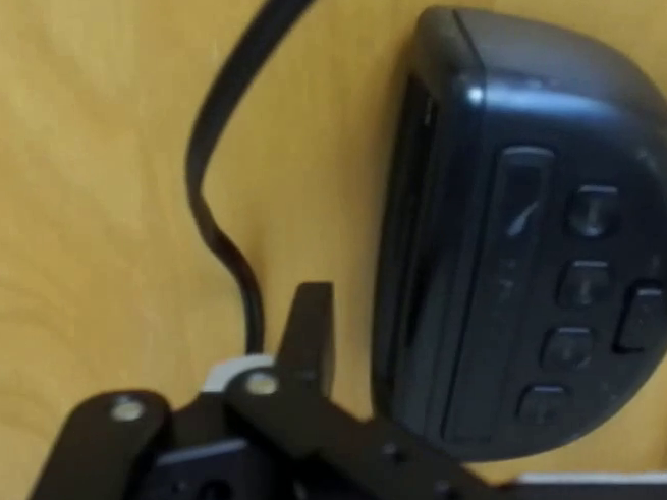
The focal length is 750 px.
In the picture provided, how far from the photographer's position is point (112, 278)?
20.3cm

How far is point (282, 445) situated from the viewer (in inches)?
3.97

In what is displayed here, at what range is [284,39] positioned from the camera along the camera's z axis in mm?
168

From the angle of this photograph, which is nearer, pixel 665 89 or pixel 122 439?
pixel 122 439

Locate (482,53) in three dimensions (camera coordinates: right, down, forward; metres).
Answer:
(0.028, -0.037, 0.139)

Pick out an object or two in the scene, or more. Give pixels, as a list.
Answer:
- cord [251,53]

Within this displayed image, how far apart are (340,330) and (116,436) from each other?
10.6cm

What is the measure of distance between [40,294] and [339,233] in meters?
0.083

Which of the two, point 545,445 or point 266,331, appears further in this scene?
point 266,331

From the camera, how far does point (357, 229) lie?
0.190 m

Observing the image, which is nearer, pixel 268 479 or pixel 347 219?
pixel 268 479

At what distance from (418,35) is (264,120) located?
0.142 feet

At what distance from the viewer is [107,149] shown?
0.185 meters

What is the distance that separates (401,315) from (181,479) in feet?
0.216

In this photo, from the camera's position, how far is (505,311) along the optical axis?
0.151 metres

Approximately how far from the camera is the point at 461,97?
0.135m

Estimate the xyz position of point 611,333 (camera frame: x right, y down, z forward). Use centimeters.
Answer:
(5.9, 1.8, 15.5)

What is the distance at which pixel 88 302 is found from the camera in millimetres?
207
